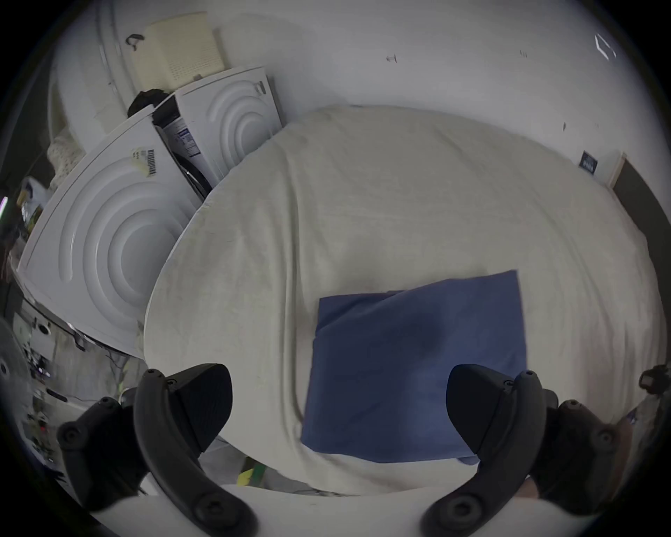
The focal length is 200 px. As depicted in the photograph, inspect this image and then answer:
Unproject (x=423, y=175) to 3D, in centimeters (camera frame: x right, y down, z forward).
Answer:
(19.5, -20.9, 38.4)

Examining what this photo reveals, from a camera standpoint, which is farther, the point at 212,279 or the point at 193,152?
the point at 193,152

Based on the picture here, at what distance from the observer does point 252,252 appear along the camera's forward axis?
326mm

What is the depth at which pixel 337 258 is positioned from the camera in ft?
0.98

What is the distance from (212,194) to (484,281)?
0.64 meters

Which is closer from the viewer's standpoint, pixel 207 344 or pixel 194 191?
pixel 207 344

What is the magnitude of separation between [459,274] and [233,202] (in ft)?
1.58

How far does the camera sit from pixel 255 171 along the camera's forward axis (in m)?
0.49

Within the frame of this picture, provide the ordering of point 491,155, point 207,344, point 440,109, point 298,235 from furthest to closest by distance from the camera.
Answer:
1. point 440,109
2. point 491,155
3. point 298,235
4. point 207,344

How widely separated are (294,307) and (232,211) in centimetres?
28.8

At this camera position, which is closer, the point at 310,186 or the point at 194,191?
the point at 310,186

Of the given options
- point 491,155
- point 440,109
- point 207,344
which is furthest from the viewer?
point 440,109

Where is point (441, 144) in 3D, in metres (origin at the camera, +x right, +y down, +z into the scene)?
(0.315, -0.373, 0.462)

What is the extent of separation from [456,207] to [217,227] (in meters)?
0.50

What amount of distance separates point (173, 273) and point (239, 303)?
0.21 metres

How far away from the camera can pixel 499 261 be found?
0.851 ft

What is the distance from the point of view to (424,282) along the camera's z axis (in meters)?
0.26

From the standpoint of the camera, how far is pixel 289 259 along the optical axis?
0.31 meters

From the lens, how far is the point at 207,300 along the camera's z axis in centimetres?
29.1

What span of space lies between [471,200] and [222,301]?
1.644 ft

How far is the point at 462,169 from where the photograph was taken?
0.39 meters

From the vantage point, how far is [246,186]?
44.7 cm

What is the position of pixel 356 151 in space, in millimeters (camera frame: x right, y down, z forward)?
(56, -310, 465)
